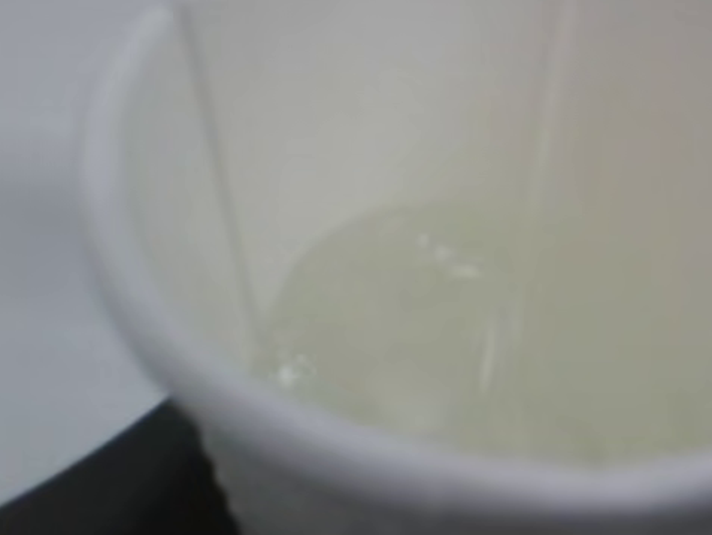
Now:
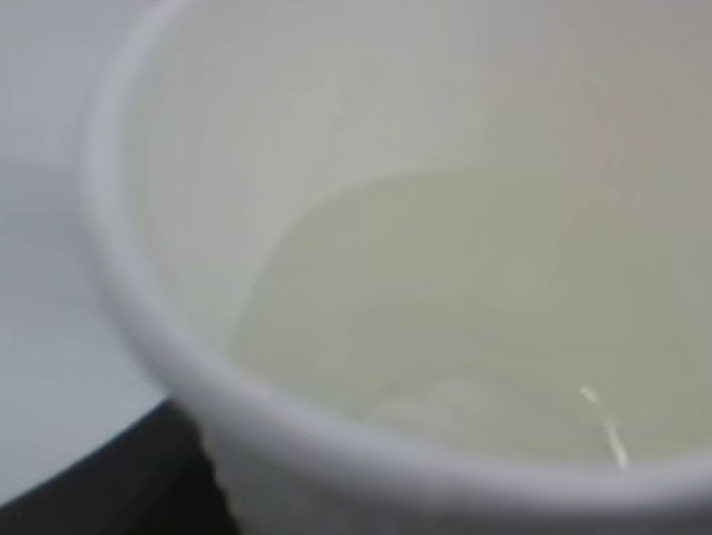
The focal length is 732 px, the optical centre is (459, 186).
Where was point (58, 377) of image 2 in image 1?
[6, 351]
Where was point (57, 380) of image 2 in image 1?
[5, 354]
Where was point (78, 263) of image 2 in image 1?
[21, 235]
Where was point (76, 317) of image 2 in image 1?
[22, 290]
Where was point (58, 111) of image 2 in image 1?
out of view
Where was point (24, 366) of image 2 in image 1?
out of view
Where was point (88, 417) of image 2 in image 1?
[39, 389]
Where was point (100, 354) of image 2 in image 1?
[49, 326]
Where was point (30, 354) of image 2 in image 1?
out of view
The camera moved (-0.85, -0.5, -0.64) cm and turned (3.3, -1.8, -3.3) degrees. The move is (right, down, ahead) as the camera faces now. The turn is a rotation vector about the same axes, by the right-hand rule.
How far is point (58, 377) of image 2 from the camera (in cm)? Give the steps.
Match in image 1: (6, 351)
Lens distortion: small
With the camera's turn undone = (6, 351) rotated by (-3.3, 1.8, 3.3) degrees = (22, 367)
Disparity in x = 22 - 58 = -36 px
Pixels from centre = 22 - 459 = -437 px
Depth = (focal length * move right - pixels from centre * move ahead) / disparity = (732 * (-0.85) - (-437) * (-0.64)) / (-36) = (-622.2 - 279.68) / (-36) = -901.88 / (-36) = 25.1 cm
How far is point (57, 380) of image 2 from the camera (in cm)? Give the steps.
Match in image 1: (5, 354)
Lens distortion: small
With the camera's turn undone = (5, 354) rotated by (-3.3, 1.8, 3.3) degrees = (20, 370)
Disparity in x = 20 - 57 = -37 px
Pixels from centre = 20 - 459 = -439 px
Depth = (focal length * move right - pixels from centre * move ahead) / disparity = (732 * (-0.85) - (-439) * (-0.64)) / (-37) = (-622.2 - 280.96) / (-37) = -903.16 / (-37) = 24.4 cm
